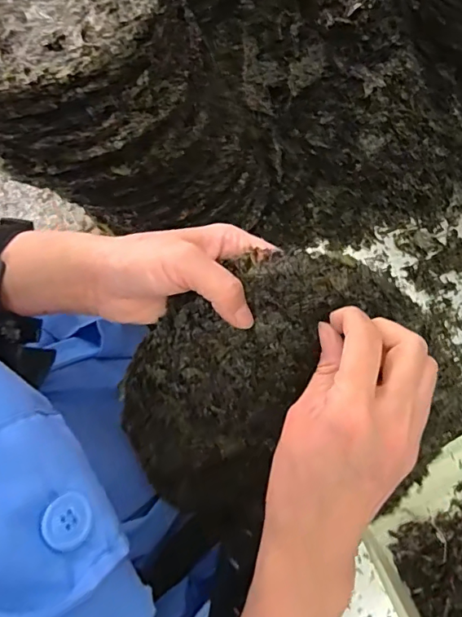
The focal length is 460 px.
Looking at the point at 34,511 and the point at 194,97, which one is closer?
the point at 34,511

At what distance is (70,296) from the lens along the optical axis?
0.30 m

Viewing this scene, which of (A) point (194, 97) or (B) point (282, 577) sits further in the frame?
(A) point (194, 97)

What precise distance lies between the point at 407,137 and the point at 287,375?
389mm

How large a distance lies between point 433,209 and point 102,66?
0.43m

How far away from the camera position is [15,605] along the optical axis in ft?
0.64

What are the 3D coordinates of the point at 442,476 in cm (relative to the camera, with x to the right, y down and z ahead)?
(23.6, 17.8, 51.5)

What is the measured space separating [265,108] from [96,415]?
43.0 centimetres

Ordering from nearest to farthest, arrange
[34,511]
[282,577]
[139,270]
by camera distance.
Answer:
[34,511] → [282,577] → [139,270]

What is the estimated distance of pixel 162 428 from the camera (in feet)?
1.06

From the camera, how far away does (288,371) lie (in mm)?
301

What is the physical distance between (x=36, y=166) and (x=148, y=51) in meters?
0.14

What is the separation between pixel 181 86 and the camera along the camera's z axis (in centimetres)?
36.9

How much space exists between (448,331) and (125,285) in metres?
0.42

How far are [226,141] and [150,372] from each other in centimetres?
28.2

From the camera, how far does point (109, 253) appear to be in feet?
0.92

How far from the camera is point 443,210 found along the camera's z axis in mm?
555

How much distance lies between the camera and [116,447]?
35.3cm

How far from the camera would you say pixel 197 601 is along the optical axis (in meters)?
0.36

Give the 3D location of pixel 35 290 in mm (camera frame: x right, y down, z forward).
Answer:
(-110, -16, 303)

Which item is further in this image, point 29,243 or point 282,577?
point 29,243

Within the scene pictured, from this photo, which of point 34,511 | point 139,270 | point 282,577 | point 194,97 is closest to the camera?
point 34,511

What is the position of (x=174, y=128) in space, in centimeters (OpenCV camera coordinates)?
(-4.8, -16.2, 40.4)
